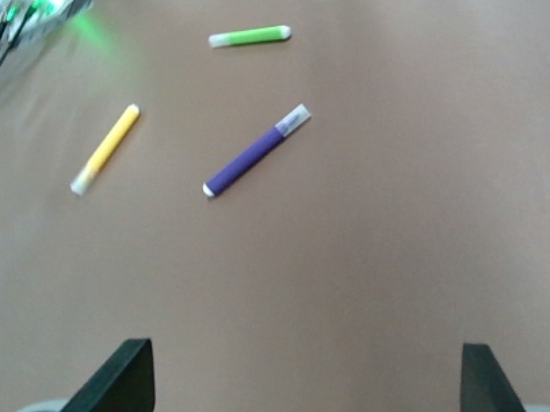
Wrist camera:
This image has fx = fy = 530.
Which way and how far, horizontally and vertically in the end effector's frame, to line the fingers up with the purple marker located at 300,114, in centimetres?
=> 3.3cm left, 6.6cm up
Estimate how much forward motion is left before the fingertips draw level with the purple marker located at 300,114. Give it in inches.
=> 14.9in
